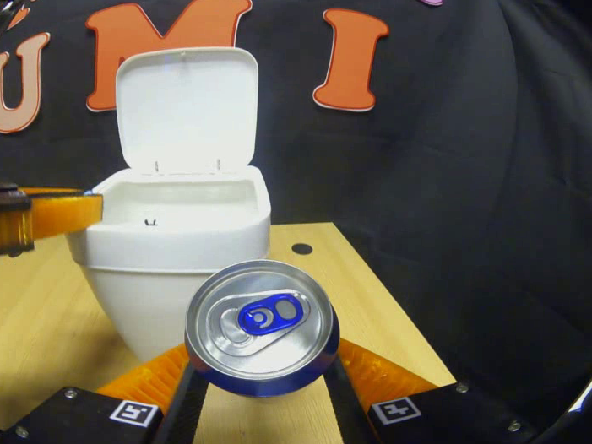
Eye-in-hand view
**Question:** Find the depth of pixel column 264, row 266.
1: 206 millimeters 2: 66 millimeters 3: 117 millimeters
**Answer:** 3

**Question:** Find the depth of pixel column 329, row 340.
1: 49 millimeters 2: 23 millimeters 3: 213 millimeters 4: 102 millimeters
**Answer:** 4

**Question:** Find the depth of pixel column 248, row 74.
1: 288 millimeters 2: 861 millimeters 3: 167 millimeters 4: 498 millimeters
**Answer:** 1

**Question:** Find the depth of pixel column 382, row 90.
1: 991 millimeters 2: 549 millimeters 3: 1790 millimeters 4: 304 millimeters
**Answer:** 2

**Question:** Find the depth of pixel column 452, row 330.
1: 194 millimeters 2: 717 millimeters 3: 101 millimeters 4: 373 millimeters
**Answer:** 2

